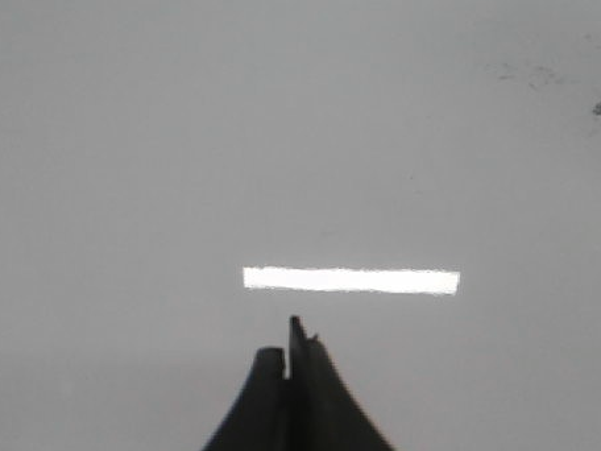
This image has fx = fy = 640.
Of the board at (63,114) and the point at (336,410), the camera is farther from the board at (63,114).
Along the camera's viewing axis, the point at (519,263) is 329 mm out.
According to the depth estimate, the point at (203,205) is 335 mm from the camera.
